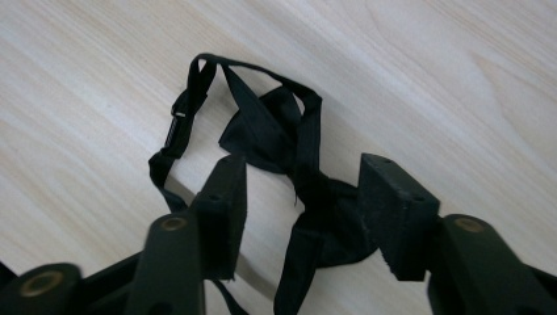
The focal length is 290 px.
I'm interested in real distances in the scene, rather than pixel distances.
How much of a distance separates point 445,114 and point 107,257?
0.21m

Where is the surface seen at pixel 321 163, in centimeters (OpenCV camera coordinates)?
(2.4, 0.3, 15.6)

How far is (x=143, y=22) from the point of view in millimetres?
161

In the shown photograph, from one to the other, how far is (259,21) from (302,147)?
0.08m

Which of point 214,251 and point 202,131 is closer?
point 214,251

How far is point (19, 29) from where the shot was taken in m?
0.17

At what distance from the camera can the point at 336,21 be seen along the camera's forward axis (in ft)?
0.50

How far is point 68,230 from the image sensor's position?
16.7cm

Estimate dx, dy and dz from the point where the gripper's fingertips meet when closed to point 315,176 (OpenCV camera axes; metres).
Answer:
(0.010, 0.001, 0.027)

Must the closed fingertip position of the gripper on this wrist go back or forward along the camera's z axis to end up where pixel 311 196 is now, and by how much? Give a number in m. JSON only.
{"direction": "forward", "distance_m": 0.036}

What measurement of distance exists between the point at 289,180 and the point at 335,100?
0.05 metres

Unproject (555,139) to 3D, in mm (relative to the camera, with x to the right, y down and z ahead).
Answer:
(145, -10, 148)

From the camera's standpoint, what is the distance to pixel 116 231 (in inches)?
6.49

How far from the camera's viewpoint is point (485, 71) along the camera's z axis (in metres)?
0.15

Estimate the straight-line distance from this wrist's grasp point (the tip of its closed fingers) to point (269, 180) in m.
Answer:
0.05

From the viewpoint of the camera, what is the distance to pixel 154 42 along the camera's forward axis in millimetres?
161

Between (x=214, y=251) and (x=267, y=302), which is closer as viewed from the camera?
(x=214, y=251)

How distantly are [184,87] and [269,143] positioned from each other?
0.195 feet

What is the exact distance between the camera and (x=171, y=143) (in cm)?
16.1

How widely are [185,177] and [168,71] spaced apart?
0.200 feet

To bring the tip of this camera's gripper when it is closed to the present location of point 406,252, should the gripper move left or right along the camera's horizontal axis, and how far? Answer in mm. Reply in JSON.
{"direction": "right", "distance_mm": 25}

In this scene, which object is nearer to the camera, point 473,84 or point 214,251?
point 214,251

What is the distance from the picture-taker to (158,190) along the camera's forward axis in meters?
0.16

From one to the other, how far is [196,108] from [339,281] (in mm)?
125

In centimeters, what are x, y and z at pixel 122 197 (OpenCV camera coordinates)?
(-8.9, 2.3, 16.4)
